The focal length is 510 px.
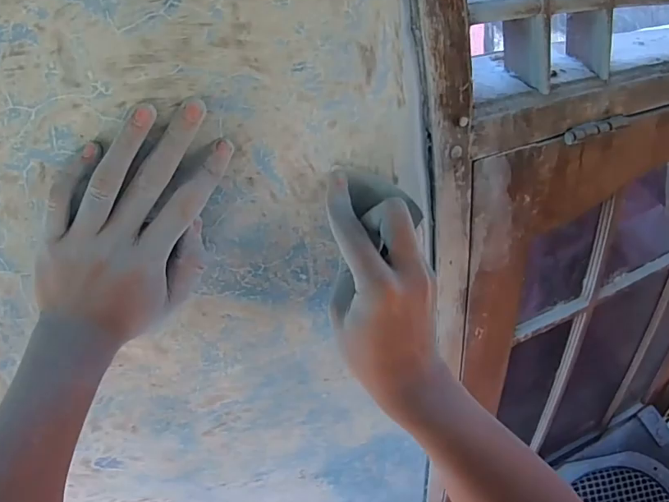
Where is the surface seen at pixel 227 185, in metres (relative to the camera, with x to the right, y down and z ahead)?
(-0.070, -0.044, 0.327)

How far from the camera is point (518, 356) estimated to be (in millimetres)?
632

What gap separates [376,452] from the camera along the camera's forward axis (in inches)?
24.23

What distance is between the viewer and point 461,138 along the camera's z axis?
36.8 cm

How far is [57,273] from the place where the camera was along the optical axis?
11.06 inches

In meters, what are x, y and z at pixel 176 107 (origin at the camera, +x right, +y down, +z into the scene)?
(-0.091, -0.086, 0.279)

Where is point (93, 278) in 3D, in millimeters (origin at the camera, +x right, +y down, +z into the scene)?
(-147, 16, 284)

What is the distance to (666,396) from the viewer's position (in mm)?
946

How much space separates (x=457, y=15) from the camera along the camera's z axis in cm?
30.7

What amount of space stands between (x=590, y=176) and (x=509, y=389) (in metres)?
0.359

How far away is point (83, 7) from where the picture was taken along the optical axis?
0.225 metres

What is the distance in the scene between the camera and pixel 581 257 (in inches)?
21.16

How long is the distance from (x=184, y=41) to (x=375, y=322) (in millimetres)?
209

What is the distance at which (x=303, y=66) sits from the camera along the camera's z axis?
0.293 m
